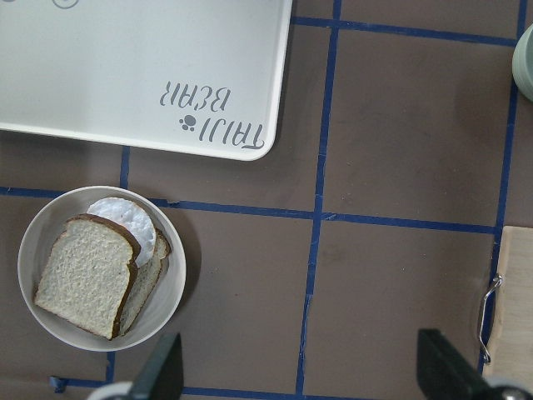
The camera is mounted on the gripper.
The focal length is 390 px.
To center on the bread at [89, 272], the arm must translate left.
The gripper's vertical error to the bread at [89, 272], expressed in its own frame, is 2.3 inches down.
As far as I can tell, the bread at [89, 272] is 17.5 inches from the camera.
